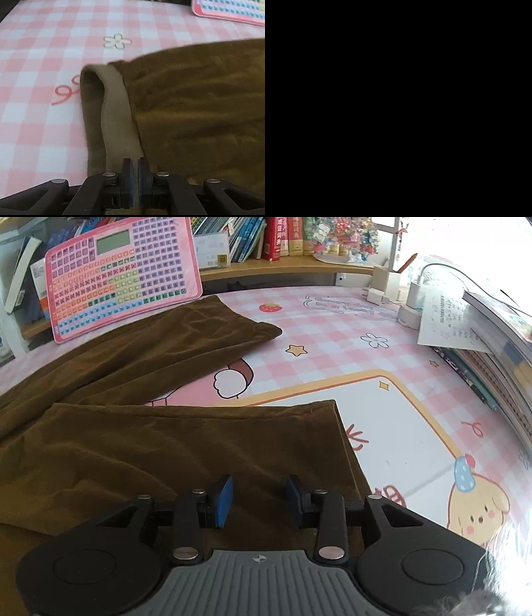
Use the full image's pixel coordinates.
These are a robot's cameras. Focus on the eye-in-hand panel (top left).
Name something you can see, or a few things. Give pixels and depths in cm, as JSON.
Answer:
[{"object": "pink checked tablecloth", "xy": [25, 85], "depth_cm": 25.1}, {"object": "waistband", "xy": [117, 110], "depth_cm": 20.7}]

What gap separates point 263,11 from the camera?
15.46 inches

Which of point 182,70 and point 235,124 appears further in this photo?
point 182,70

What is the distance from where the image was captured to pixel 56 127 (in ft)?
0.72

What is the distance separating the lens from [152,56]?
0.27 m

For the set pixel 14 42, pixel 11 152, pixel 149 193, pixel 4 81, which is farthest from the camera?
pixel 14 42

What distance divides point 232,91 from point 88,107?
15.4cm

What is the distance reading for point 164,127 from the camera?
0.661 feet

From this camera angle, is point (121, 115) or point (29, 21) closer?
point (121, 115)

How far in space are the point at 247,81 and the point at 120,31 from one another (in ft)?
0.64

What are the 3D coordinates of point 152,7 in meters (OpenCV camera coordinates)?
(0.035, -0.183, 0.398)

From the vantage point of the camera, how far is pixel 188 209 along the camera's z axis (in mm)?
72

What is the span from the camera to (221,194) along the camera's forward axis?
8.1 cm

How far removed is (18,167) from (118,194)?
0.13m

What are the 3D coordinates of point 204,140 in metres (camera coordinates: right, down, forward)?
(0.062, 0.029, 0.197)

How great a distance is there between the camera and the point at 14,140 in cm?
20.5

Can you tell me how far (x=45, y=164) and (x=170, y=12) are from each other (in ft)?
1.08

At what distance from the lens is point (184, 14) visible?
0.39 m
